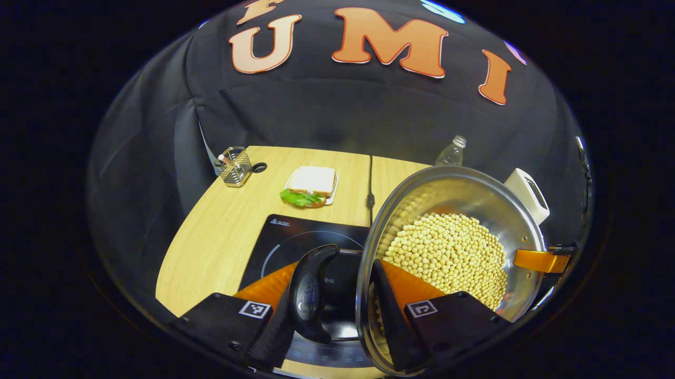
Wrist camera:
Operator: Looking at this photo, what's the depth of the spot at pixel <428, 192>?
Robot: 17.0 centimeters
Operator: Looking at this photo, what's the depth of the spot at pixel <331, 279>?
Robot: 20.7 centimeters
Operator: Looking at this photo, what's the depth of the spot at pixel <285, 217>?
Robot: 29.6 centimeters
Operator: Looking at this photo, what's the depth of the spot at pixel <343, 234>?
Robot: 27.6 centimeters
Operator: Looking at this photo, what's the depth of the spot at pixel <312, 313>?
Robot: 7.1 centimeters
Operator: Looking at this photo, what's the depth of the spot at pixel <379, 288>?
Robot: 9.0 centimeters
